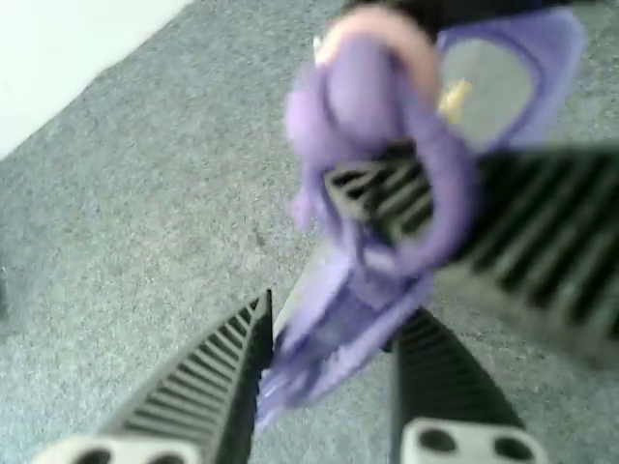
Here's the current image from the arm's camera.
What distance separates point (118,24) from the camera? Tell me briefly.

The distance from the camera to point (118,24) is 40.1 cm.

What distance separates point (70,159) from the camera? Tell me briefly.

The distance from the camera to point (70,159) is 42.5 cm.

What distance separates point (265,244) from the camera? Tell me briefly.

The distance from the camera to point (265,244) is 33.8 cm.

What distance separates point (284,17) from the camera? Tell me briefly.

The distance from the camera to point (284,17) is 37.7 cm.

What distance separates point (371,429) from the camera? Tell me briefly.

The distance from the camera to point (371,429) is 28.5 cm.

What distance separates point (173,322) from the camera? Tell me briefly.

The distance from the camera to point (173,322) is 34.9 cm.

